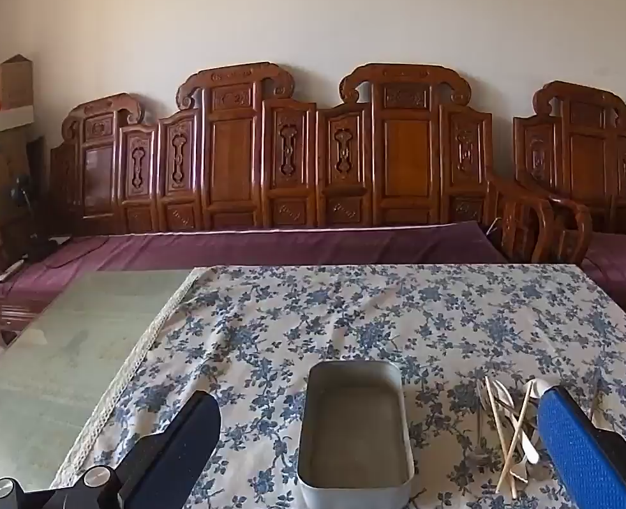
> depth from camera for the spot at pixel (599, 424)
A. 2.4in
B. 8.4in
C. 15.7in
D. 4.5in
C. 15.7in
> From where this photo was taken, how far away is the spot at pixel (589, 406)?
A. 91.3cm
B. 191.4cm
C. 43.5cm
C. 43.5cm
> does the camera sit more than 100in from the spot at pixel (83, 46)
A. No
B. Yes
A. No
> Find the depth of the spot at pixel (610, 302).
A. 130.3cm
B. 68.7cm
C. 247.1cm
B. 68.7cm
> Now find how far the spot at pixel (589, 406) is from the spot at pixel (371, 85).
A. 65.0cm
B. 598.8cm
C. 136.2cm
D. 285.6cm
C. 136.2cm
